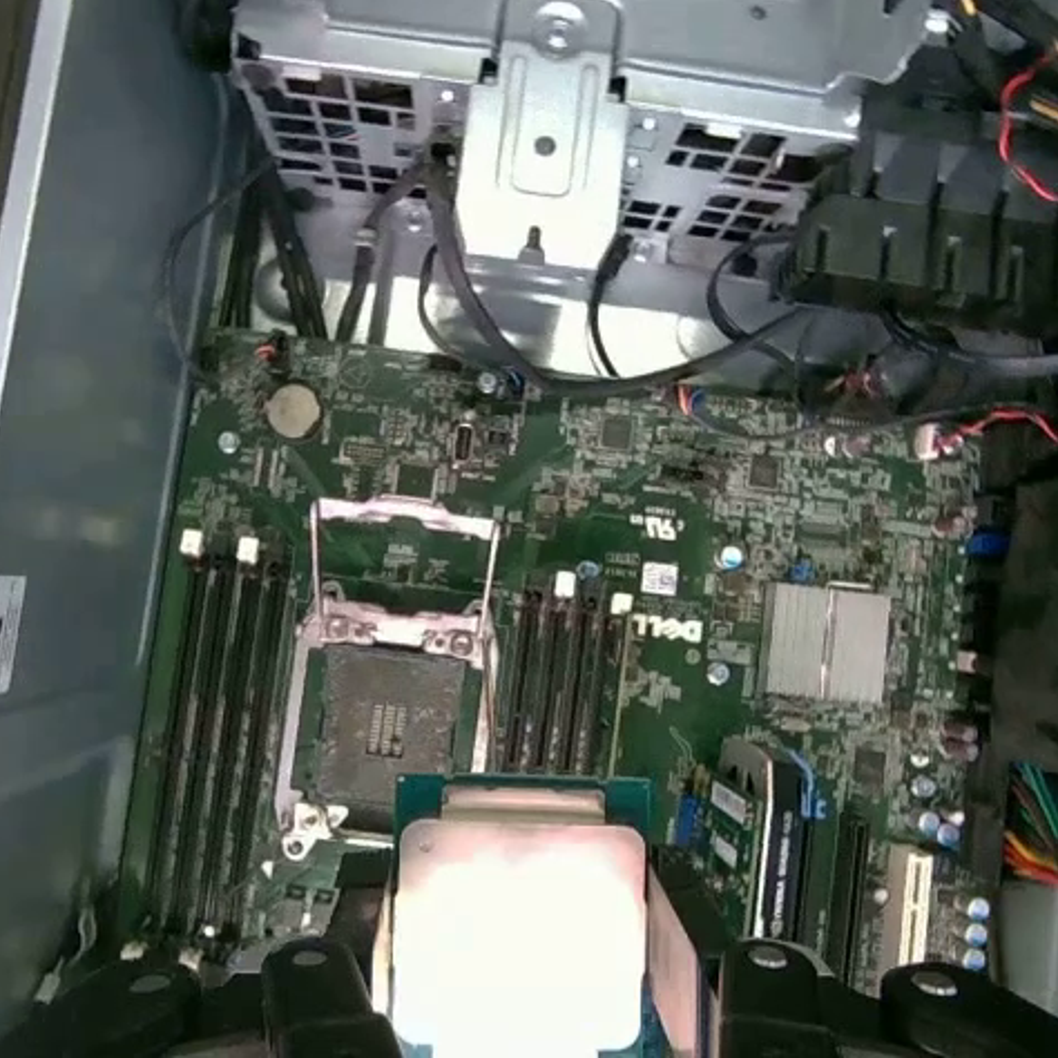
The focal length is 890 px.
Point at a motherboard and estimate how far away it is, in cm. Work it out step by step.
Position in the image: (436, 568)
Edge pixels: (155, 643), (958, 710)
Size in pixels = √((958 - 155)² + (710 - 643)²) = 806 px
Real size ≈ 30.4 cm
Depth = focal length × real size / size in pixels = 890 × 30.4 / 806 = 33.6 cm
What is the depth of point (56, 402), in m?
0.23
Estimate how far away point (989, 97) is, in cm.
26.0
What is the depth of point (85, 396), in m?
0.24
